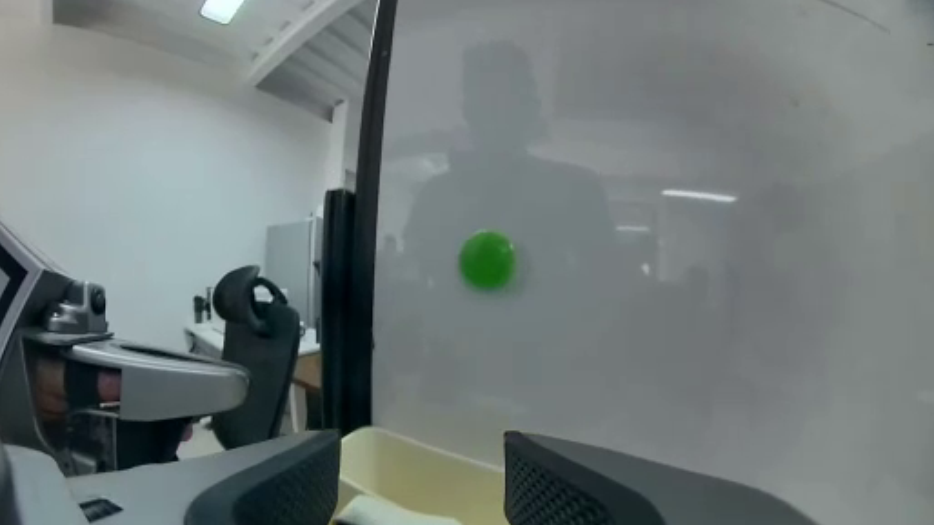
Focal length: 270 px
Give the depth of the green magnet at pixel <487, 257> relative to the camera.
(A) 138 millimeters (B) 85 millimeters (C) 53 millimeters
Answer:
A
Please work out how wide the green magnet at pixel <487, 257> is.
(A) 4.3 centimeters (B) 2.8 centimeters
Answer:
B
